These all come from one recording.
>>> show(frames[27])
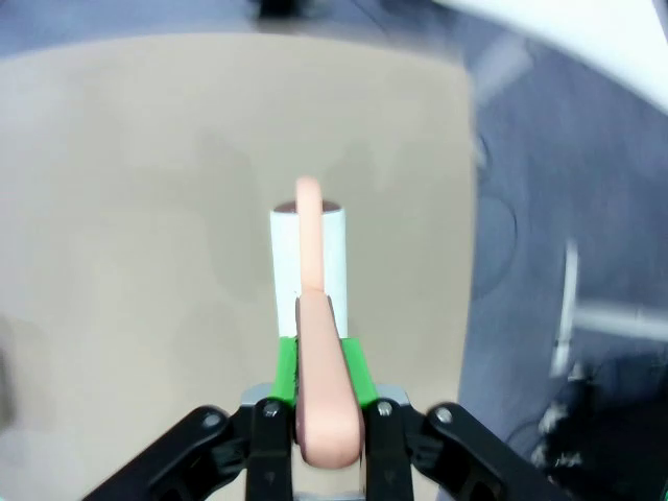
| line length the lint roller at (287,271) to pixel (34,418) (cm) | 39.1 |
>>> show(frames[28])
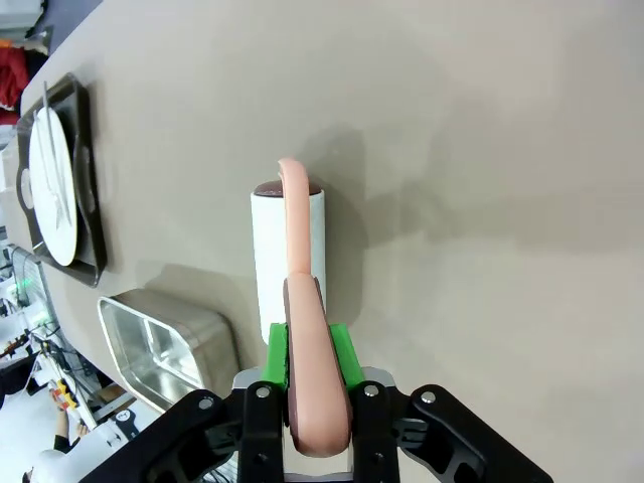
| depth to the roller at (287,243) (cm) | 18.0 |
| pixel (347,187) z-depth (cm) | 22.3 |
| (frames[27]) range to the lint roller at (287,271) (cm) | 20.0 |
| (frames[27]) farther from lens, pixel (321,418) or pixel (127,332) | pixel (127,332) |
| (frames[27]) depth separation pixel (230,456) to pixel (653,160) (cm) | 119.1 |
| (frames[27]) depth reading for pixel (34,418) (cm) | 31.3 |
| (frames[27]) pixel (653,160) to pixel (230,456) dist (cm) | 200.9 |
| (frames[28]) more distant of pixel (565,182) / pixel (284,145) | pixel (284,145) |
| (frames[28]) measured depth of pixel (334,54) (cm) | 19.9 |
